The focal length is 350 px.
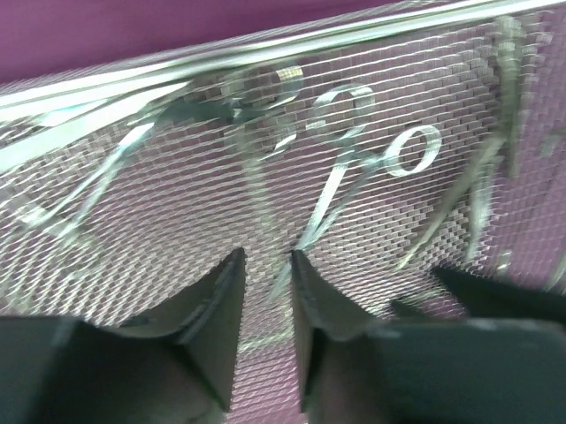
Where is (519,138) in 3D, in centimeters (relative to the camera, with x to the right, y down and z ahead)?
(14.5, -4.7, 20.9)

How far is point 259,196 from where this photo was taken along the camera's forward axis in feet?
0.653

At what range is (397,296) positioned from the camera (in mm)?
280

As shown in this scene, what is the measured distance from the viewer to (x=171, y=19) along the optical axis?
142mm

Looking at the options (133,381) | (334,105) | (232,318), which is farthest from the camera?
(334,105)

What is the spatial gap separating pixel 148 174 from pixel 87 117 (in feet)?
0.124

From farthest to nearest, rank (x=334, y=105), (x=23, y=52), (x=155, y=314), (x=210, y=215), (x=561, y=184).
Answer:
1. (x=561, y=184)
2. (x=210, y=215)
3. (x=334, y=105)
4. (x=23, y=52)
5. (x=155, y=314)

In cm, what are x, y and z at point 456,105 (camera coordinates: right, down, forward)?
(9.8, -6.1, 19.2)

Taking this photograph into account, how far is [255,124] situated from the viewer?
0.173 m

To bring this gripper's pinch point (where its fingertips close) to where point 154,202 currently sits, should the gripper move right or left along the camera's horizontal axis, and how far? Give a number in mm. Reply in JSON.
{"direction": "left", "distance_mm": 63}

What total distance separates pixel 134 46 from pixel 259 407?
32.8 centimetres

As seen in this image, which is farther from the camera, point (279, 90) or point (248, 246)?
point (248, 246)

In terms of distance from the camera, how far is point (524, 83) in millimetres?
189

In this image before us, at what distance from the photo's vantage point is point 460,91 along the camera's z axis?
0.187m

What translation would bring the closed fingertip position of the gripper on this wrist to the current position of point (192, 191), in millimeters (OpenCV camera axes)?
(-43, -30, 38)

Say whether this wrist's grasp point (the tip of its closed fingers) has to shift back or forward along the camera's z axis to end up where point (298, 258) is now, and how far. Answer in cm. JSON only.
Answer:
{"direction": "back", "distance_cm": 2.2}

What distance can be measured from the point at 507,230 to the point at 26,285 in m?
0.328

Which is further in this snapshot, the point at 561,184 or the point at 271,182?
the point at 561,184

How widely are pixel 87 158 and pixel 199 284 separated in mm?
106

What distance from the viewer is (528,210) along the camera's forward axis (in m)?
0.255

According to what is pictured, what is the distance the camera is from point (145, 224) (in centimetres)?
19.4

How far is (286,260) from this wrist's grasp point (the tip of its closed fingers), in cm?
8.4

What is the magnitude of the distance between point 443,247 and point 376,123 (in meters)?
0.123

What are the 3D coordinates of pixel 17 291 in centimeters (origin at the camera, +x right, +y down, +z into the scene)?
(-15.5, 4.5, 20.1)

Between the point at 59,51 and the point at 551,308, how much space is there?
23.0 cm

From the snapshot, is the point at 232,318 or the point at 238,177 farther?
the point at 238,177

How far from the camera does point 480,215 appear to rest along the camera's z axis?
242 millimetres
